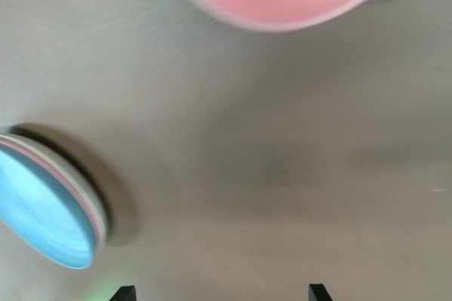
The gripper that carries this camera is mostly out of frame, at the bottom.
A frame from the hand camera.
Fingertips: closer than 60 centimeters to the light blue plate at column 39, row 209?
yes

